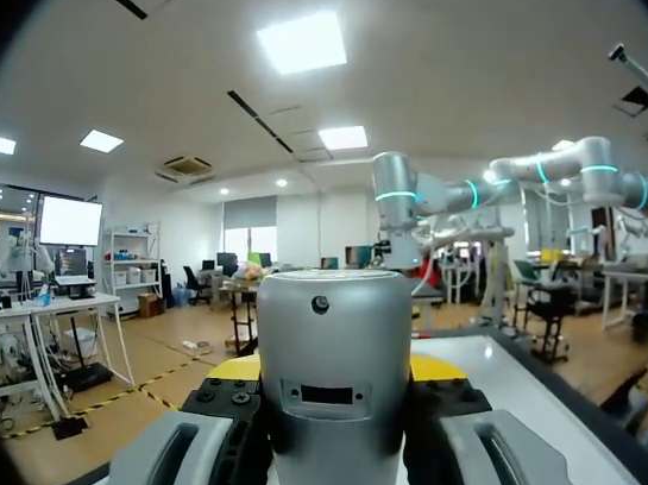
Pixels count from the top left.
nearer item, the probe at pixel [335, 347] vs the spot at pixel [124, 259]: probe at pixel [335, 347]
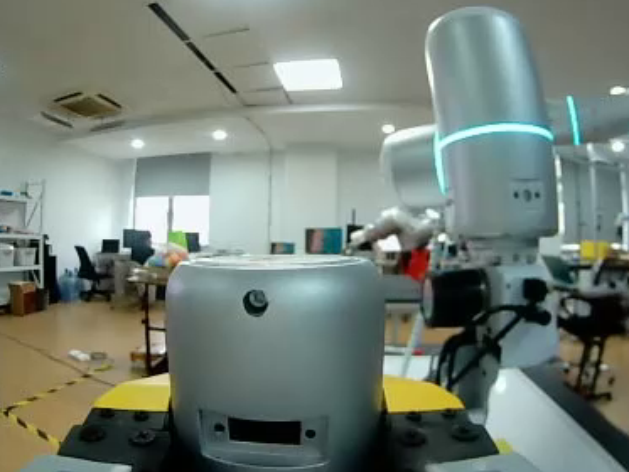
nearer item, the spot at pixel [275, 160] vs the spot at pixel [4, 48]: spot at pixel [4, 48]
